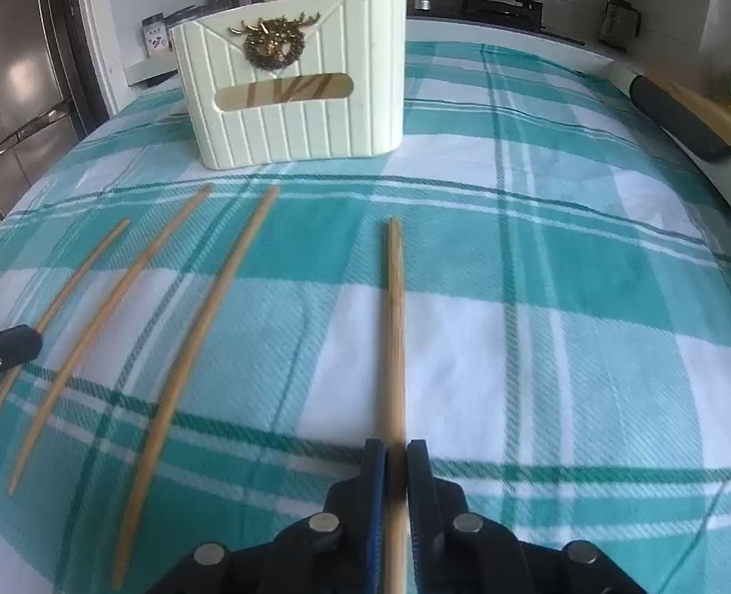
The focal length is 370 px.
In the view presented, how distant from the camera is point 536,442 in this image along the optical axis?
118 mm

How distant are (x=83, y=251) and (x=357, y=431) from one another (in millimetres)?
246

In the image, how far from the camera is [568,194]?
8.76 inches

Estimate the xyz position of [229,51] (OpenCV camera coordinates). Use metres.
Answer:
(-0.089, -0.163, 0.191)

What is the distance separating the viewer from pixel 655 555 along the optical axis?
0.079m

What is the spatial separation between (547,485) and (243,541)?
108mm

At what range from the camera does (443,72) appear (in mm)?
420

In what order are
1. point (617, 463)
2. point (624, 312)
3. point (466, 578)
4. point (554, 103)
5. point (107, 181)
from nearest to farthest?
point (466, 578) → point (617, 463) → point (624, 312) → point (107, 181) → point (554, 103)

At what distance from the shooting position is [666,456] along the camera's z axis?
10.5cm

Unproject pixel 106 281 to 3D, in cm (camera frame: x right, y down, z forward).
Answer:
(-16.2, -1.6, 19.2)

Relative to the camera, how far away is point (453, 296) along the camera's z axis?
166mm

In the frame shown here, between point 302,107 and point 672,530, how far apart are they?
30.4 cm

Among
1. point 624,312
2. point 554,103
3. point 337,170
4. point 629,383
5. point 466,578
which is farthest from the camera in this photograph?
point 554,103

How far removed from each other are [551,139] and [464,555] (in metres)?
0.327

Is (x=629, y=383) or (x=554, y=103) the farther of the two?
(x=554, y=103)

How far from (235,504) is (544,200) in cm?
23.7

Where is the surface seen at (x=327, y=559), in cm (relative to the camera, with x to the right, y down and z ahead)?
(-0.9, 5.4, 6.4)

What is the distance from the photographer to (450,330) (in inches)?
6.05

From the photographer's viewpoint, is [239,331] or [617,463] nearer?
[617,463]

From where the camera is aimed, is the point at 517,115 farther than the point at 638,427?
Yes

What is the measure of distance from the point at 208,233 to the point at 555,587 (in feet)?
0.750

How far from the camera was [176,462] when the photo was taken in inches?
4.71

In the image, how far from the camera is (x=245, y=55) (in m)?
0.194
